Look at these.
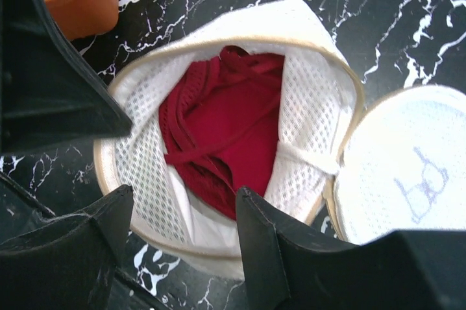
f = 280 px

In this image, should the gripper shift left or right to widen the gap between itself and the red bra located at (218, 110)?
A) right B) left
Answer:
B
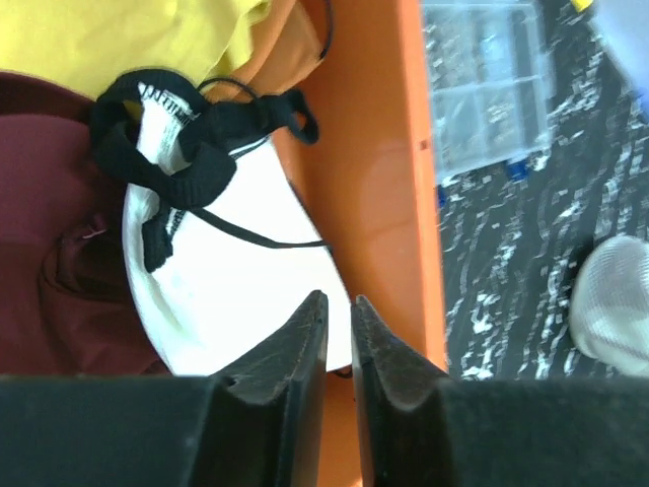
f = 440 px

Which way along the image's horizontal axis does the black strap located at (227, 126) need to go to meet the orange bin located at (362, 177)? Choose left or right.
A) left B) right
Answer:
B
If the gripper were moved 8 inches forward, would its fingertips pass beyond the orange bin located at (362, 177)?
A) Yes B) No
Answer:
A
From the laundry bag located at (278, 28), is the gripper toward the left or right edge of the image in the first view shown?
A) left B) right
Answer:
A
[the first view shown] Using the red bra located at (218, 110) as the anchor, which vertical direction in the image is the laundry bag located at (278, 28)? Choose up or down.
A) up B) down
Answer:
A
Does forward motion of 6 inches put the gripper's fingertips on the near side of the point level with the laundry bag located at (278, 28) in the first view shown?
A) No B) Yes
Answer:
A
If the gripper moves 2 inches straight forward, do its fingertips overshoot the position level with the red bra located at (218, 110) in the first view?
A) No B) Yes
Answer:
A
